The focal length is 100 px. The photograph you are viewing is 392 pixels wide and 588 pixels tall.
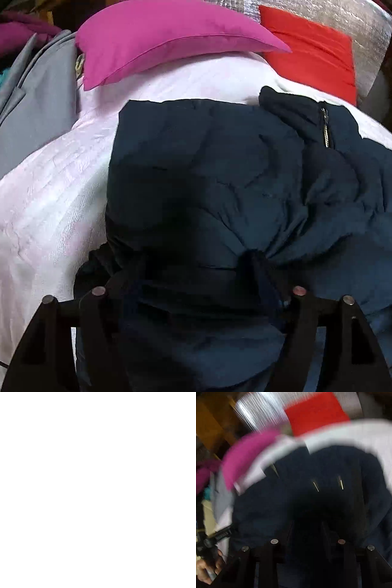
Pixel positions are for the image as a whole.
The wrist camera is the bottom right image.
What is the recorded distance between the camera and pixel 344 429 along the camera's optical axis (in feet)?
1.14

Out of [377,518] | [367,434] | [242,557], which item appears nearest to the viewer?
[242,557]

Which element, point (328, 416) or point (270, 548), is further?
point (328, 416)

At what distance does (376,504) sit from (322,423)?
1.853 ft

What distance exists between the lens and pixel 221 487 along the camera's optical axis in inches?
21.36

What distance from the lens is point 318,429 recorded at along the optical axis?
0.47 metres

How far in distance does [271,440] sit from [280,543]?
468 mm

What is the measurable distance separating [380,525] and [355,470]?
108 mm

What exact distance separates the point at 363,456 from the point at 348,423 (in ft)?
1.22

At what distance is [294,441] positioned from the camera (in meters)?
0.48

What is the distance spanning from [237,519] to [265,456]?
0.32m

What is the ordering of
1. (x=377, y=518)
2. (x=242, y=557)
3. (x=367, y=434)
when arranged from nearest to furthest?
(x=242, y=557) → (x=377, y=518) → (x=367, y=434)

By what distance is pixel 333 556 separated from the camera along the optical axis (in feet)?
0.20

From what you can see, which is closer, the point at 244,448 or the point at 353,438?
the point at 353,438

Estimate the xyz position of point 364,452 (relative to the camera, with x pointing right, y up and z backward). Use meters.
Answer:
(0.151, 0.086, -0.166)

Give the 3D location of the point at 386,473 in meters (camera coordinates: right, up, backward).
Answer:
(0.198, 0.041, -0.143)

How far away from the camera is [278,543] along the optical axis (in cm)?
7.7

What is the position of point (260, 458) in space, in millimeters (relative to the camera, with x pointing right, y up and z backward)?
(-177, 162, -475)

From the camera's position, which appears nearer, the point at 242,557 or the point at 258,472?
the point at 242,557

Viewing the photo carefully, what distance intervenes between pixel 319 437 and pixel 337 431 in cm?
8.9

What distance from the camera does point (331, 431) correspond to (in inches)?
15.18

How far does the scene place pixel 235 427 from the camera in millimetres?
653

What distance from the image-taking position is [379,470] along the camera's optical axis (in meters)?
0.12
